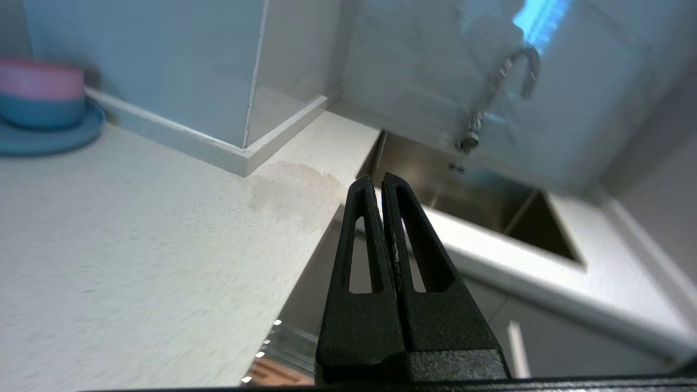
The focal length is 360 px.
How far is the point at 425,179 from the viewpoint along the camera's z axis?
3.548ft

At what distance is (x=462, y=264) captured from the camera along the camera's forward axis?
0.65 meters
